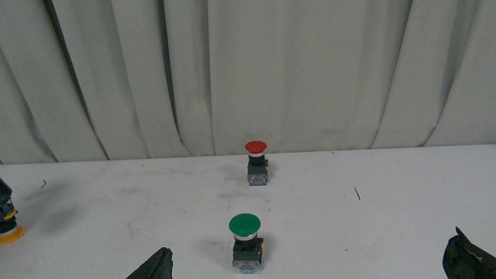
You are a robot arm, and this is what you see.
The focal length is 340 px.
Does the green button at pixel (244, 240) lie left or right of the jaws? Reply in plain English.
For alignment with the green button at pixel (244, 240), the direction of travel is left.
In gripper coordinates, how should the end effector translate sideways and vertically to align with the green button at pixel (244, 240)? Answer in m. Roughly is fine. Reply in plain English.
In the gripper's own frame, pointing the fingers straight at the green button at pixel (244, 240) calls for a shift of 0.04 m left and 0.20 m down.
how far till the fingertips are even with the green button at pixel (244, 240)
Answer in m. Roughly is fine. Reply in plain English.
Moving straight along its axis, the tool tip reaches the level of the green button at pixel (244, 240) after 0.23 m.
